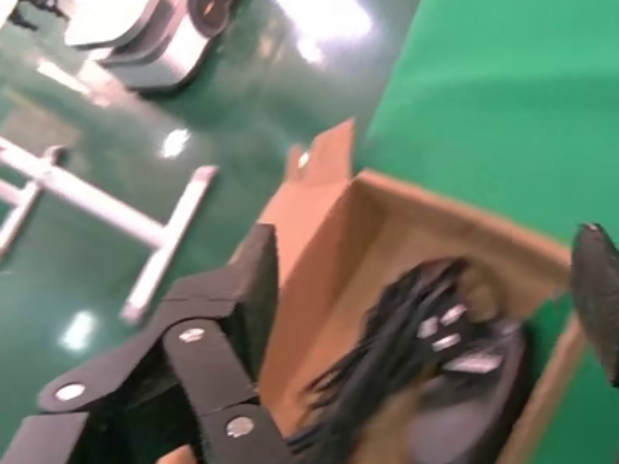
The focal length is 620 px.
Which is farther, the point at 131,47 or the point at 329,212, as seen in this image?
the point at 131,47

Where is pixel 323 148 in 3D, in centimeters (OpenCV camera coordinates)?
(1.3, -7.0, 52.1)

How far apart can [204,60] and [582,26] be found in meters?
2.00

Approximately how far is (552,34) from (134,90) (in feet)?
7.31

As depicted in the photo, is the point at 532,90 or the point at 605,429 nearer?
the point at 605,429

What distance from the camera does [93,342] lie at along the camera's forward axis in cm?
177.8

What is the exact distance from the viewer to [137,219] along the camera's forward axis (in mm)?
1807

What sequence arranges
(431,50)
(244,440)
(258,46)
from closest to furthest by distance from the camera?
(244,440), (431,50), (258,46)

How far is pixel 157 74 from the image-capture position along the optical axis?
87.98 inches

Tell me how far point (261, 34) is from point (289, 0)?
0.15 metres

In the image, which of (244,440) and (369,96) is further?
(369,96)

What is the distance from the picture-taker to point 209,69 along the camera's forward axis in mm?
2242

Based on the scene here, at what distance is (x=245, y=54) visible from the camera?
215.8 cm

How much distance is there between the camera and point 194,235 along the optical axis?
1.91 m

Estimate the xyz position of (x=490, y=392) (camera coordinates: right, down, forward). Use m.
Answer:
(0.096, 0.085, 0.320)

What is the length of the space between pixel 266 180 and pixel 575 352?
156.9 centimetres

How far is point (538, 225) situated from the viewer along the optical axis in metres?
0.38

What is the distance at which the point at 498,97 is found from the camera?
1.425 feet

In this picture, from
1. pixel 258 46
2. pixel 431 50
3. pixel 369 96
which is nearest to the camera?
pixel 431 50

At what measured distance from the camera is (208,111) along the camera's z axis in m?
2.13

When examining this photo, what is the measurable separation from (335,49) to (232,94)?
1.311 ft

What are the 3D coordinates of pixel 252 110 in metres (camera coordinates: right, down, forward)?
(-0.175, -0.389, 2.010)

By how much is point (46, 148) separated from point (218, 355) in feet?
9.05
